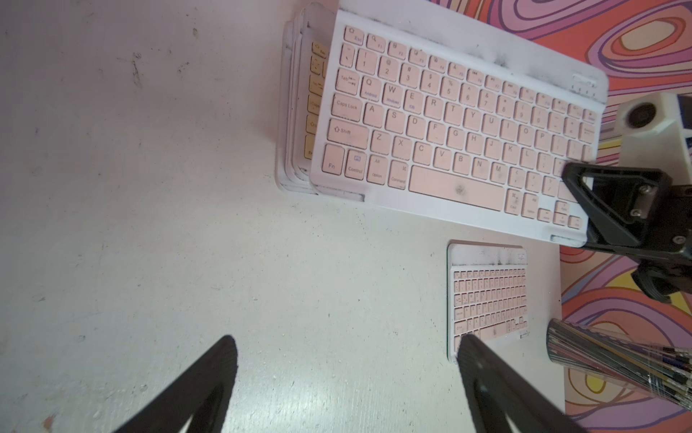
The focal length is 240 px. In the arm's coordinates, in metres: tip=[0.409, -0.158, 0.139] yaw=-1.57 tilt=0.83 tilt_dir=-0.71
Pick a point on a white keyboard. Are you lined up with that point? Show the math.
White keyboard: pixel (445, 137)
Going straight down, the gripper lands at: (258, 296)
Gap right in the picture ≈ 0.105 m
Gap up in the picture ≈ 0.114 m
Picture right, in the arm's axes = (cos(yaw), sin(yaw)) = (cos(-1.57), sin(-1.57)) = (0.001, -1.000)
Picture up, in the arm's axes = (-sin(yaw), cos(yaw)) = (1.000, 0.001)
Move = gap right × picture right + gap up × picture up = 0.105 × (0.001, -1.000) + 0.114 × (1.000, 0.001) = (0.114, -0.105) m
Target = tip + move = (0.409, -0.158) + (0.114, -0.105) = (0.523, -0.263) m
Distance to move = √(0.114² + (-0.105)²) = 0.155 m
Lined up (within 0.02 m)? 0.155 ≥ 0.02, so no
